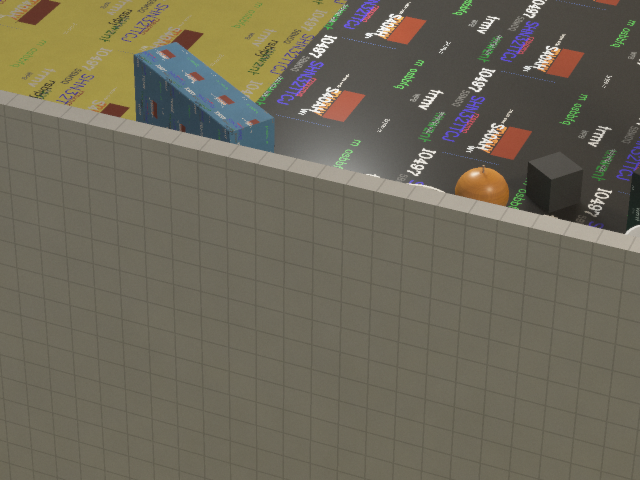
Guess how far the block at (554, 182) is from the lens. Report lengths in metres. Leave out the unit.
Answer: 2.54
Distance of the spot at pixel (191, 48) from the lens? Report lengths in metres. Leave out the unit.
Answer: 4.84
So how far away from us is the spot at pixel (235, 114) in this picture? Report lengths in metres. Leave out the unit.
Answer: 2.21
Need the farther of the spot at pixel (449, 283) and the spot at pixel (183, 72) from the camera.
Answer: spot at pixel (183, 72)
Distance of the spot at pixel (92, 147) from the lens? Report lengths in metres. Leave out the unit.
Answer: 1.71
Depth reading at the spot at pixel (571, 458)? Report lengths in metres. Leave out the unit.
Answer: 1.68
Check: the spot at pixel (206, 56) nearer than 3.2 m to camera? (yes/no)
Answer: No
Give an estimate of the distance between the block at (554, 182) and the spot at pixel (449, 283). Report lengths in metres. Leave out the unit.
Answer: 0.93
